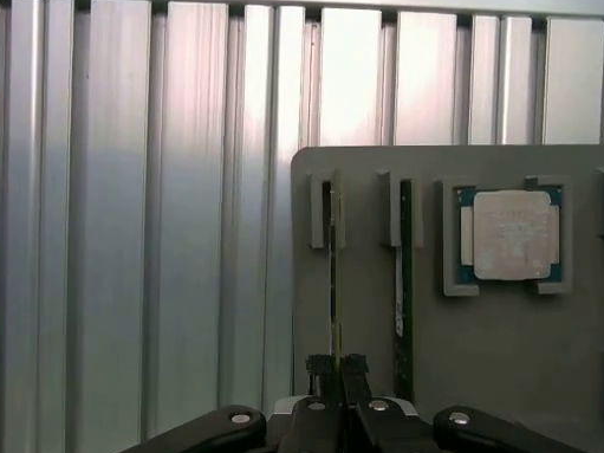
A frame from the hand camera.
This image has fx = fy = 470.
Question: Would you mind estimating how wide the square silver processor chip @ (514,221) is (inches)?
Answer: A gripper closing on the square silver processor chip @ (514,221) needs an opening of about 1.7in.

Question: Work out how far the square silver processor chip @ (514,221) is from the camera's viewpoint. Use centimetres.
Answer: From the lens, the square silver processor chip @ (514,221) is about 22.4cm away.

